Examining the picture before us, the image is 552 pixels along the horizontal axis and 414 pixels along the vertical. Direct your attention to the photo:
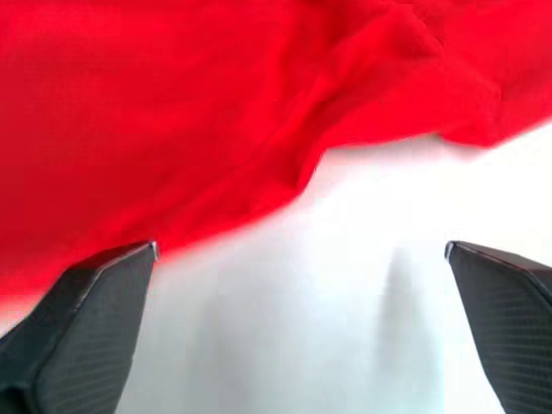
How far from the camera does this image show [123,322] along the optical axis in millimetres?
79

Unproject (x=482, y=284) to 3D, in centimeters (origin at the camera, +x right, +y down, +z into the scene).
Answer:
(4.5, 1.7, 8.5)

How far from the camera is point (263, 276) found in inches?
4.90

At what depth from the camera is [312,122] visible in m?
0.13

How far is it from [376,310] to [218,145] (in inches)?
2.90

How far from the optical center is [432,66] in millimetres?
130

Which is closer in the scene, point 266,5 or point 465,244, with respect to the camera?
point 465,244

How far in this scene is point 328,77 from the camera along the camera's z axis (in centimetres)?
13.9

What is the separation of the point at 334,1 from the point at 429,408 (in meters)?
0.14

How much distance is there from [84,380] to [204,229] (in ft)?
0.22

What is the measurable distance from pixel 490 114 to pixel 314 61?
64 millimetres

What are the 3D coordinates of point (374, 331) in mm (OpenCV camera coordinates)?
(29, 37, 115)

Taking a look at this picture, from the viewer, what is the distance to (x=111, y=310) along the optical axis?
0.07m

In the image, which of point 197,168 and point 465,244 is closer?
point 465,244

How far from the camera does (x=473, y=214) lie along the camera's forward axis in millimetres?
128

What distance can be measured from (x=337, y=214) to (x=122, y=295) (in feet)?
0.24

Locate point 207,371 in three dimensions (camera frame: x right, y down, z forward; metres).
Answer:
(-0.020, 0.047, 0.113)

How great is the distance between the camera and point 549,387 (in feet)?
0.20

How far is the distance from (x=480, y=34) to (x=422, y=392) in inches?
5.23

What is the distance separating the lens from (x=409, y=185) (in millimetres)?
134

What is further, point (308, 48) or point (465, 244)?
point (308, 48)
